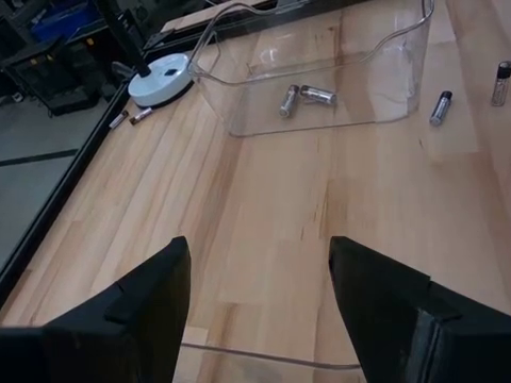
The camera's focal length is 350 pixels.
* **the small silver battery @ 312,94 horizontal offset from tool tip (millimeters):** right by 84
* **the dark Duracell battery @ 506,65 left or right of hand:** right
* **hand-cam up/down offset from the gripper axis to the dark Duracell battery @ 506,65 (millimeters):** up by 60
